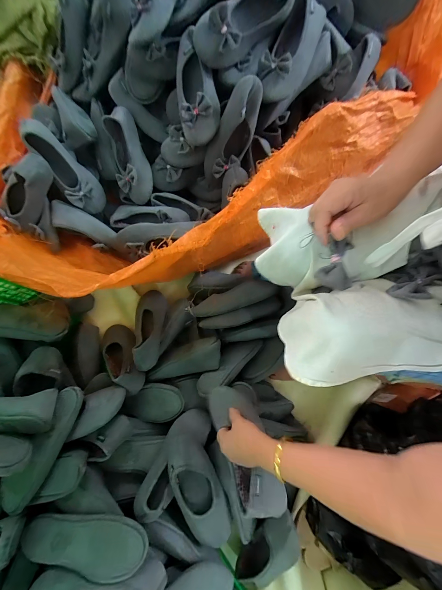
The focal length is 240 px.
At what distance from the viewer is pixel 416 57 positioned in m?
0.603

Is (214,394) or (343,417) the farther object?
(343,417)

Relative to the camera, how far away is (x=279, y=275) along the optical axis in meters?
0.425

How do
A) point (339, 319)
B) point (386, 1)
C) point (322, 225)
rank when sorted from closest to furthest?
point (322, 225) → point (339, 319) → point (386, 1)

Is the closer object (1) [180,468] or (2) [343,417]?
(1) [180,468]

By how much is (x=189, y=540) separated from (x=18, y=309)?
0.680 metres

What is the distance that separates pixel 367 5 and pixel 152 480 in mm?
1243

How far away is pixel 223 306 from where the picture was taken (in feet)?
2.065

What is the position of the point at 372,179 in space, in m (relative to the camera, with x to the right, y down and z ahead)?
(0.184, -0.140, 0.293)

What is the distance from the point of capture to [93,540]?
0.460 m

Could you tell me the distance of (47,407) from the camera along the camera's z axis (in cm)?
48.9

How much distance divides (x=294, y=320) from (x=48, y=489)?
0.581 m

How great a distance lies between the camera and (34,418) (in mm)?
469

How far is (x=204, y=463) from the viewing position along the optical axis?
53.5 cm

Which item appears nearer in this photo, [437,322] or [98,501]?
[437,322]

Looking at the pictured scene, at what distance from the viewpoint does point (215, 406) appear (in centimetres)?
53.7

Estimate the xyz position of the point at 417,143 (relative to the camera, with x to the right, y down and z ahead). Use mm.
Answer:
(238, -183, 291)

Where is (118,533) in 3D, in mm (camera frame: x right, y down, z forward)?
(-201, 467, 471)

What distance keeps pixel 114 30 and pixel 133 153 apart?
307 millimetres

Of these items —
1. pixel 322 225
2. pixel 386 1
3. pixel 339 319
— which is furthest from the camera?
pixel 386 1

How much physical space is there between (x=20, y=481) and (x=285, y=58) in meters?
1.036

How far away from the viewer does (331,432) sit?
0.664m

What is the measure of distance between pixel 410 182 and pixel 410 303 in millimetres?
154
